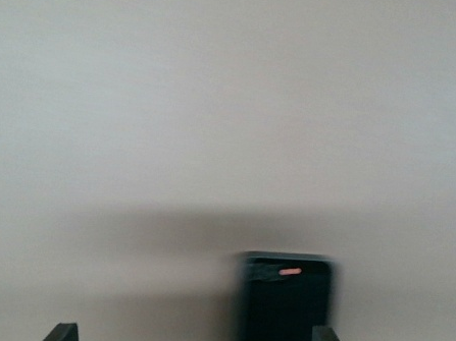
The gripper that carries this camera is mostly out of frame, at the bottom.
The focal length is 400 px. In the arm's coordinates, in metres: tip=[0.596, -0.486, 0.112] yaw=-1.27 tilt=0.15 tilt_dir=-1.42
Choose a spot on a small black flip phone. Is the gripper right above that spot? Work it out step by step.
Small black flip phone: at (285, 308)
Going straight down, the gripper lands at: (181, 253)
Error right in the picture ≈ 0.068 m
Error up in the picture ≈ -0.035 m
Picture right, in the arm's axes = (cos(yaw), sin(yaw)) = (cos(-1.27), sin(-1.27)) = (0.296, -0.955)
Picture up, in the arm's axes = (-sin(yaw), cos(yaw)) = (0.955, 0.296)
Move = error right × picture right + error up × picture up = 0.068 × (0.296, -0.955) + (-0.035) × (0.955, 0.296) = (-0.013, -0.075) m
New position = tip + move = (0.596, -0.486) + (-0.013, -0.075) = (0.583, -0.561) m
Length of the move = √((-0.013)² + (-0.075)²) = 0.076 m
Lined up (within 0.02 m)? 0.076 ≥ 0.02, so no
